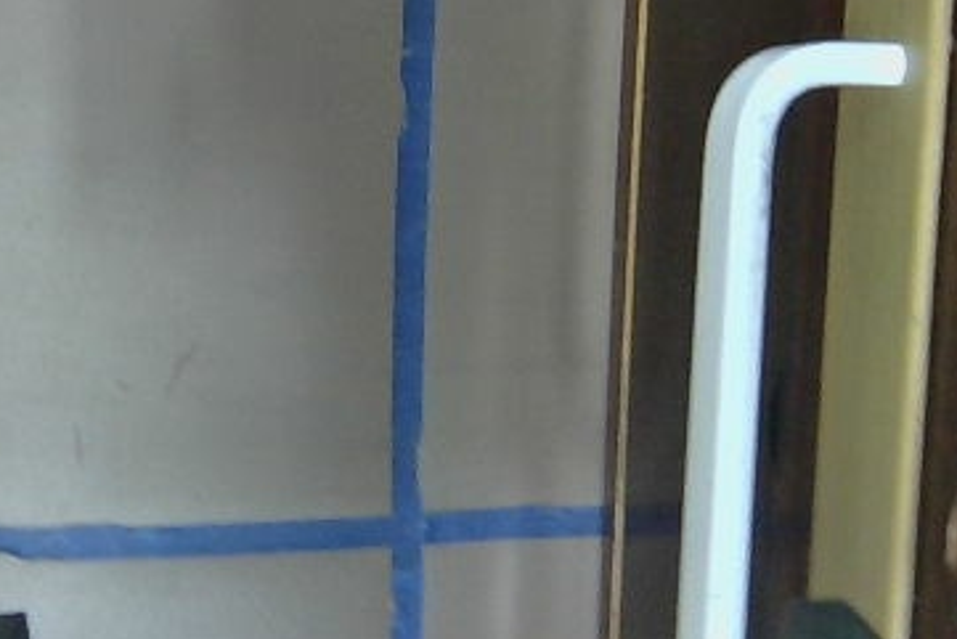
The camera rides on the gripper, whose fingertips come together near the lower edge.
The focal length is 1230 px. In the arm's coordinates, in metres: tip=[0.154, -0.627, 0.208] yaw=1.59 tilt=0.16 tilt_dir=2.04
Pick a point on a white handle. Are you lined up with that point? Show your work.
White handle: at (770, 80)
Where the gripper would land: (247, 357)
Offset right in the picture ≈ 0.085 m
Offset up in the picture ≈ 0.074 m
Picture right, in the arm's axes = (cos(yaw), sin(yaw)) = (cos(1.59), sin(1.59)) = (-0.019, 1.000)
Picture up, in the arm's axes = (-sin(yaw), cos(yaw)) = (-1.000, -0.019)
Move = offset right × picture right + offset up × picture up = 0.085 × (-0.019, 1.000) + 0.074 × (-1.000, -0.019) = (-0.076, 0.084) m
Target = tip + move = (0.154, -0.627) + (-0.076, 0.084) = (0.078, -0.543) m
Distance to move = √((-0.076)² + 0.084²) = 0.113 m
Lined up (within 0.02 m)? 0.113 ≥ 0.02, so no
